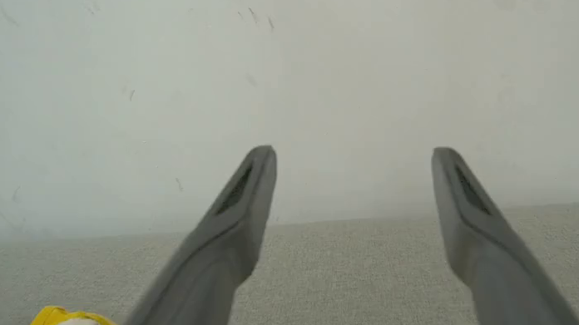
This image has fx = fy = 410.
What's the distance from my viewpoint to the point at (523,116) in cm? Tell me briefly.
=> About 45.0 centimeters.
Compare the point at (360,288) with the point at (509,56): which one is closer to the camera? Answer in a sentence.
=> That would be the point at (360,288).
Pick the farther one: the point at (194,51) or the point at (324,213). Answer in a sentence.
=> The point at (324,213) is more distant.
From where this photo was taken, how far away is the point at (353,107) in cm? Answer in a sentence.
=> The camera is 47.2 centimeters from the point at (353,107).
The point at (390,130) — depth in cm? Tell me briefly.
=> 48.0 centimeters, roughly.
